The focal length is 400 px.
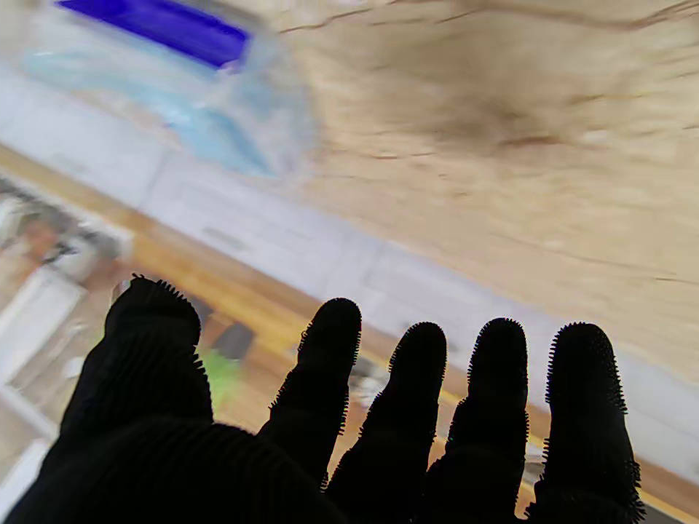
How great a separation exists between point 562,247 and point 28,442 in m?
0.69

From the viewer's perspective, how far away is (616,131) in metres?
0.20

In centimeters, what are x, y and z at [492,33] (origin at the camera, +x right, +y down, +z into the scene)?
(6.7, -10.6, 18.6)

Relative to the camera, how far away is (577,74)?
180 millimetres

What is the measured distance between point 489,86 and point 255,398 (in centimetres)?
44.7

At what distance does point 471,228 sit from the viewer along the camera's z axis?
15.06 inches

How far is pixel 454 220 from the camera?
0.39 metres

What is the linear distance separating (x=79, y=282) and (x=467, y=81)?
668mm

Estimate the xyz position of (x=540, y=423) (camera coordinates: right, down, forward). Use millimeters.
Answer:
(227, 192, 455)

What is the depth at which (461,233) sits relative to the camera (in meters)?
0.41

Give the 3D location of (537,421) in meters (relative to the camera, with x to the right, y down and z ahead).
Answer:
(0.224, 0.189, 0.457)

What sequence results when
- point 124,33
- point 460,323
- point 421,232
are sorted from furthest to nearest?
point 460,323
point 421,232
point 124,33

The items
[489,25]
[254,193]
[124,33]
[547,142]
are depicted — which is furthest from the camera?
[254,193]

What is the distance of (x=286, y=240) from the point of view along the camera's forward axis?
0.61 m

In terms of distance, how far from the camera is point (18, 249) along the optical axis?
2.230 ft

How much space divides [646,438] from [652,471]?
35mm

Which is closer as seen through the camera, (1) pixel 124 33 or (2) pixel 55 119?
(1) pixel 124 33

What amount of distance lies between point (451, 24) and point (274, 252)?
0.45m

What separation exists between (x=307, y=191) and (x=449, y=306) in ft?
0.81

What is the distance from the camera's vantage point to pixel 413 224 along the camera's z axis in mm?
448

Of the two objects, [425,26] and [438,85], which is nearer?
[425,26]

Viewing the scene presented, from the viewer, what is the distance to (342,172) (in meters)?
0.42
